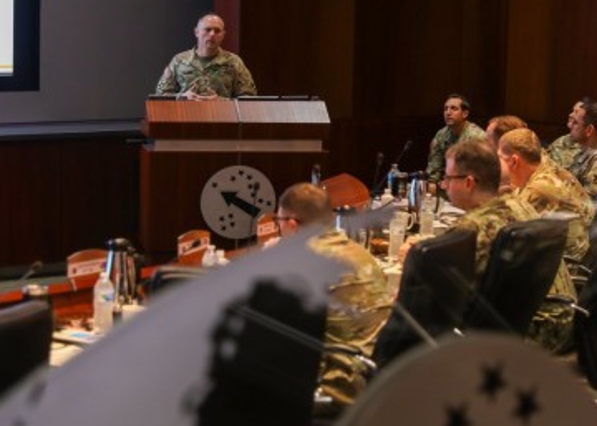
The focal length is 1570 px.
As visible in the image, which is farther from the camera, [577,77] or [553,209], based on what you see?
[577,77]

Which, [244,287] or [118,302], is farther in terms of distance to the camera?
[118,302]

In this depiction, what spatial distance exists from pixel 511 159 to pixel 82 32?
4.12 meters

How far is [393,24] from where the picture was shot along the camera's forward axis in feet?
35.2

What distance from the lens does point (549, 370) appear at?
2.71 ft

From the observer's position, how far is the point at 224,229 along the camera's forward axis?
307 inches

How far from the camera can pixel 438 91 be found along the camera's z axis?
11.1 metres

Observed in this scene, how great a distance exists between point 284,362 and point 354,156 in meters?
9.78

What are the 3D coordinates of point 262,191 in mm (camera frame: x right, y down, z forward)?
(-178, -107, 7809)

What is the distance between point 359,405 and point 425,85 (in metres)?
10.3

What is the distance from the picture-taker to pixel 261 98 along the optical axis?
7.93m

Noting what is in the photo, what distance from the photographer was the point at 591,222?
1762 millimetres

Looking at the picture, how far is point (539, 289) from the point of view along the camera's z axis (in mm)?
1316

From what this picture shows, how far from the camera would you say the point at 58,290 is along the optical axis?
4809mm

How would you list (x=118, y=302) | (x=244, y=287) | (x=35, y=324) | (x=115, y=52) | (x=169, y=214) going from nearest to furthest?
(x=244, y=287) < (x=35, y=324) < (x=118, y=302) < (x=169, y=214) < (x=115, y=52)

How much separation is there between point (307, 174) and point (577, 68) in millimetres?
3208

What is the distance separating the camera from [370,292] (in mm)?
1019

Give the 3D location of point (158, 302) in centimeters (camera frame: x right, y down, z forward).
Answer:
(-7, 4, 74)

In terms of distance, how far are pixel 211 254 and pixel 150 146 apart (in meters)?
2.56

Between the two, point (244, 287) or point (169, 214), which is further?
point (169, 214)

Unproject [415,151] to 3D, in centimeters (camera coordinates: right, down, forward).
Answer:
(82, -43, 1102)

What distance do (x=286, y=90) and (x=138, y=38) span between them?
1.01 m

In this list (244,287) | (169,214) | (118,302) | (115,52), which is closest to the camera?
(244,287)
